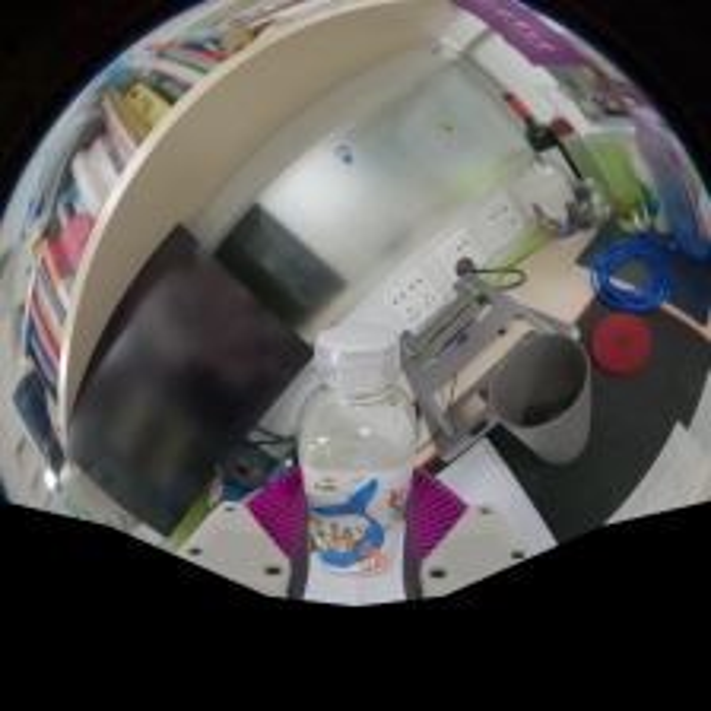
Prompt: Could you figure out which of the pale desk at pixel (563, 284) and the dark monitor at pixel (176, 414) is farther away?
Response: dark monitor

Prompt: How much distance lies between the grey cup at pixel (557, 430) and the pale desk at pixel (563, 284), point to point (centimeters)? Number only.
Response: 29.6

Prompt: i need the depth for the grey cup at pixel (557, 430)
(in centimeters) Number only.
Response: 14.3

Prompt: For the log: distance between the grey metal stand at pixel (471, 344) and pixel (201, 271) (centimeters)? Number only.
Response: 40.1

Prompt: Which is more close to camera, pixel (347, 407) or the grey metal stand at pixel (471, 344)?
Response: pixel (347, 407)

